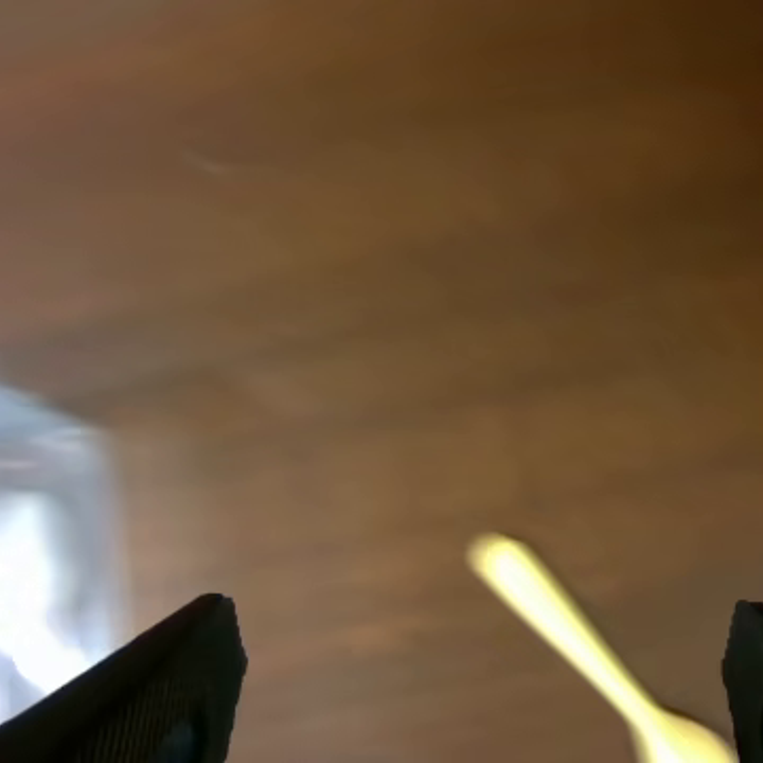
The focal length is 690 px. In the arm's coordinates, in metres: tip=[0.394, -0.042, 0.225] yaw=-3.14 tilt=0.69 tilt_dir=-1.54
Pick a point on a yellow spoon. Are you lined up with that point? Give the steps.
Yellow spoon: at (541, 607)
Where the gripper would land if lowered vertically: (495, 586)
Error right in the image ≈ 0.021 m
Error up in the image ≈ -0.009 m
Image right, in the arm's axes = (cos(yaw), sin(yaw)) = (cos(-3.14), sin(-3.14)) = (-1.000, -0.002)
Image up, in the arm's axes = (-sin(yaw), cos(yaw)) = (0.002, -1.000)
Move = error right × image right + error up × image up = 0.021 × (-1.000, -0.002) + (-0.009) × (0.002, -1.000) = (-0.021, 0.009) m
Goal = tip + move = (0.394, -0.042) + (-0.021, 0.009) = (0.373, -0.033) m
Distance to move = √((-0.021)² + 0.009²) = 0.023 m
Lined up (within 0.02 m)? 0.023 ≥ 0.02, so no
